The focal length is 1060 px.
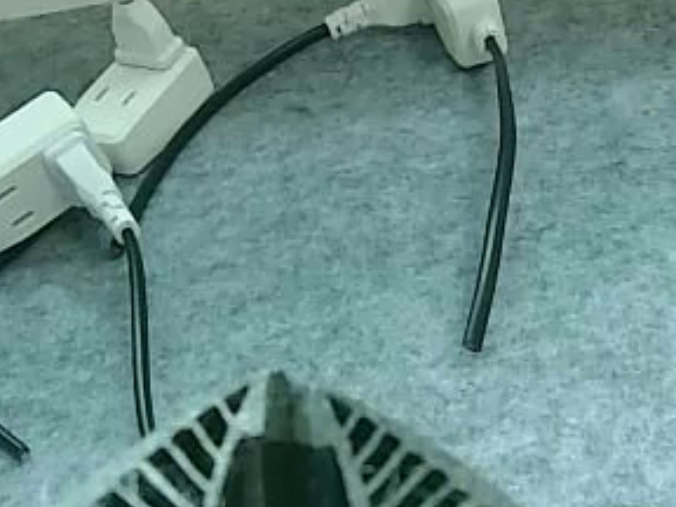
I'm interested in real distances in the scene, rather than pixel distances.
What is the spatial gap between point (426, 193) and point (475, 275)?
4.1 cm

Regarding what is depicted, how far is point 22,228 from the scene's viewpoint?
1.057ft

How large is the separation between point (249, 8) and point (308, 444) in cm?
32.9

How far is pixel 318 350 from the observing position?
27.8cm

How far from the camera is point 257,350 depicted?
28.2 centimetres

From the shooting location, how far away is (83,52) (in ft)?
1.367

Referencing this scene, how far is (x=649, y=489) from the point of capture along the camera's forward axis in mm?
229

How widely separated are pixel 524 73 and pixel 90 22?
187 millimetres

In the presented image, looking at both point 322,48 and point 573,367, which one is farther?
point 322,48

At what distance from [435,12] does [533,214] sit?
98mm

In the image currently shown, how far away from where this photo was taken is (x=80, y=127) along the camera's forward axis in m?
0.316

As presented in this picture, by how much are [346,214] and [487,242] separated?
0.177ft

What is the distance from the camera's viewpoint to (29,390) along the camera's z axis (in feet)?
0.941

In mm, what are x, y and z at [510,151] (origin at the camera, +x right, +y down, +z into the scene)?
(50, -29, 301)

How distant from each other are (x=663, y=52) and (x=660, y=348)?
13.6 cm

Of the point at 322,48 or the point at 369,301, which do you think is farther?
the point at 322,48

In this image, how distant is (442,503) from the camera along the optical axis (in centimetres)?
10.4

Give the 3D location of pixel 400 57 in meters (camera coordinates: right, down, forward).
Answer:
(0.022, -0.071, 0.378)

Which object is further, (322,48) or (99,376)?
(322,48)

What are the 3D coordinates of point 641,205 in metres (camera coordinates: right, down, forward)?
(0.086, -0.014, 0.297)

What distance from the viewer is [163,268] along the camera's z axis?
0.313 metres
